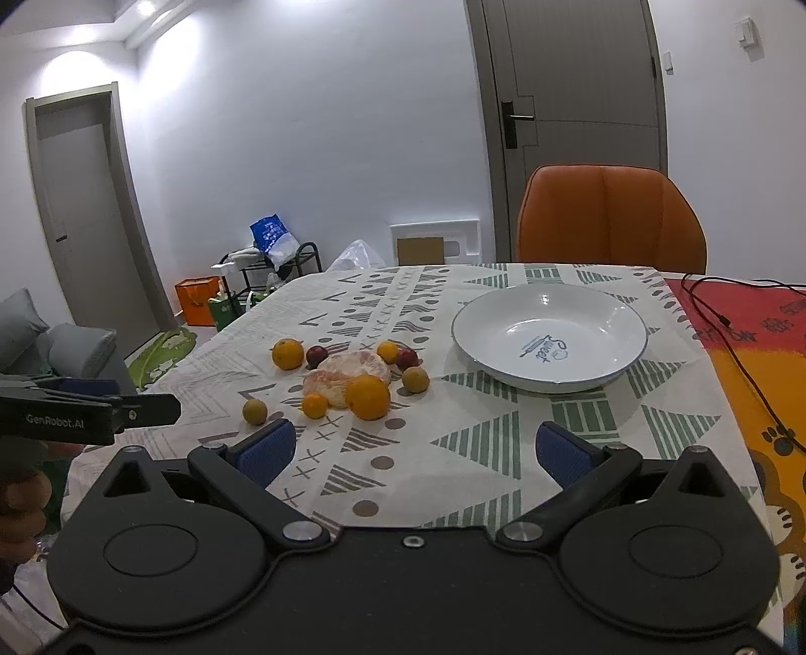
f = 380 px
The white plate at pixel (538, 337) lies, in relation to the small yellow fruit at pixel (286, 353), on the right side of it in the image.
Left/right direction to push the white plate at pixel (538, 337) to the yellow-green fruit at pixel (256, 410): left.
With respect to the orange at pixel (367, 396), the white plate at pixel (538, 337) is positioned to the right in the frame.
